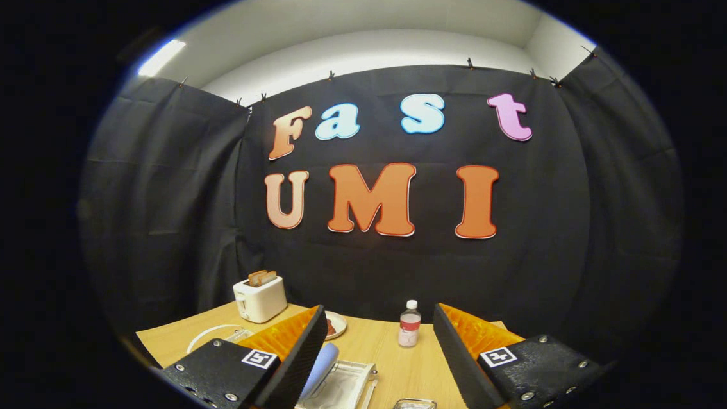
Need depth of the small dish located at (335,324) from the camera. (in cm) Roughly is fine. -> Maybe 60 cm.
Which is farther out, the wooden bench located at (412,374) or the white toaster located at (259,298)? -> The white toaster, it's more distant.
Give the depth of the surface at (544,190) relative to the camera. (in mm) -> Approximately 570 mm.
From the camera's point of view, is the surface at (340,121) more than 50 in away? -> no
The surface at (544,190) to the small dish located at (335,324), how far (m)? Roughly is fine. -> About 0.95 m apart.
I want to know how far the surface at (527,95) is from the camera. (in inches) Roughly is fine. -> 24 in.
